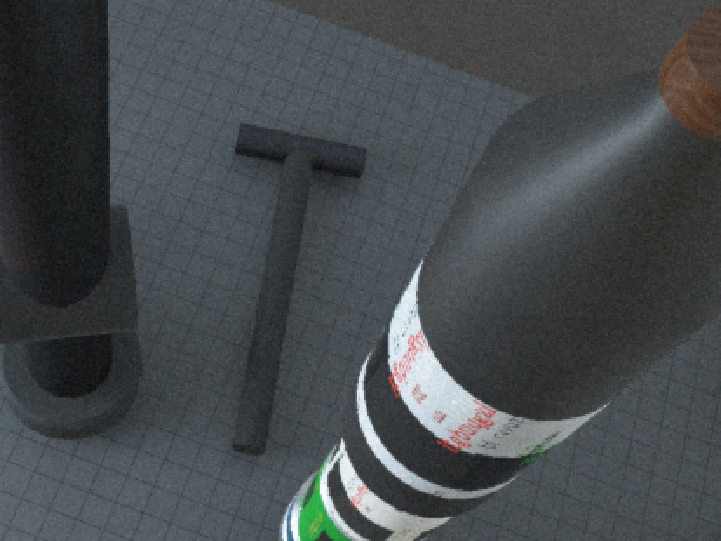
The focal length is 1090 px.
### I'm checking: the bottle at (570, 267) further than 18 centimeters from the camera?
yes

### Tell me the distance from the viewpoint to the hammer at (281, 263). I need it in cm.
86.6

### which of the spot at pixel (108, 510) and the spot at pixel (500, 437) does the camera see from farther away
spot at pixel (108, 510)

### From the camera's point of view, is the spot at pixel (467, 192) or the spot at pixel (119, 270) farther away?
spot at pixel (119, 270)

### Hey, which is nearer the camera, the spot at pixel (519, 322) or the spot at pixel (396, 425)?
spot at pixel (519, 322)

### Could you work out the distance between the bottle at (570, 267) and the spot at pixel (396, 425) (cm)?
16.4

